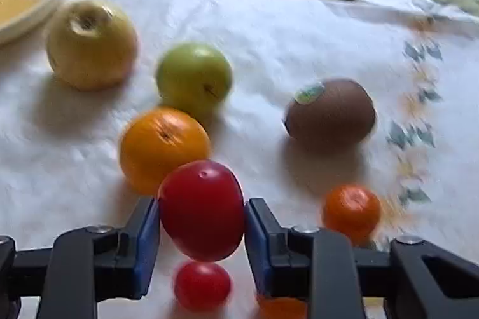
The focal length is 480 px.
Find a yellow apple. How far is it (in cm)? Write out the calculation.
Location: (91, 46)
Endpoints: (45, 45), (138, 45)
Size in the image = 138 - 45 = 93 px
Physical size ≈ 7.0 cm
Distance from the camera = focal length × physical size / size in the image = 480 × 7.0 / 93 = 36.1 cm
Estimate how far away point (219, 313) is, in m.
0.248
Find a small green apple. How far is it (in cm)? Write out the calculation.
Location: (193, 79)
Endpoints: (160, 60), (226, 97)
Size in the image = √((226 - 160)² + (97 - 60)²) = 76 px
Physical size ≈ 5.2 cm
Distance from the camera = focal length × physical size / size in the image = 480 × 5.2 / 76 = 32.8 cm
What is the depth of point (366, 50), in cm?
38.0
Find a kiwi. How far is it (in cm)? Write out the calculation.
Location: (330, 113)
Endpoints: (287, 133), (373, 104)
Size in the image = √((373 - 287)² + (133 - 104)²) = 91 px
Physical size ≈ 6.1 cm
Distance from the camera = focal length × physical size / size in the image = 480 × 6.1 / 91 = 32.2 cm
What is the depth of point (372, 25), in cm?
40.7
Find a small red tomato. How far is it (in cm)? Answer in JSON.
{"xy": [201, 286], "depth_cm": 23.9}
